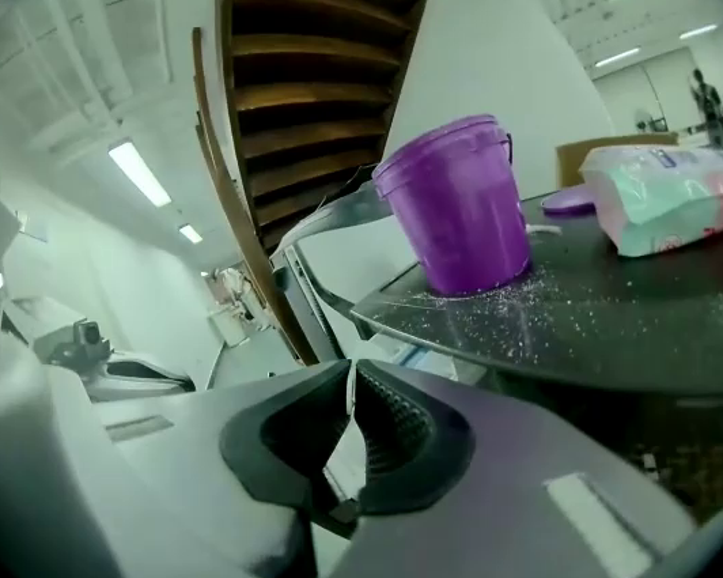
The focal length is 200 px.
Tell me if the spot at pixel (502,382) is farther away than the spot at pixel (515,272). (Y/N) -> N
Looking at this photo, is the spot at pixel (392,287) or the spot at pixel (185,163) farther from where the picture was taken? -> the spot at pixel (185,163)
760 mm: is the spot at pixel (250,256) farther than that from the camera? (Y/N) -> Y
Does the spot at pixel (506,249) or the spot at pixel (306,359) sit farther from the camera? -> the spot at pixel (306,359)
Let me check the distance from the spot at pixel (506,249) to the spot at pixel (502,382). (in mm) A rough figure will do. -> 127 mm
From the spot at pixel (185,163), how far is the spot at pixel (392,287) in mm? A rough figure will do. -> 2847 mm
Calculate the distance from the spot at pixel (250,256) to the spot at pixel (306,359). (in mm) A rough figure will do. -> 938 mm
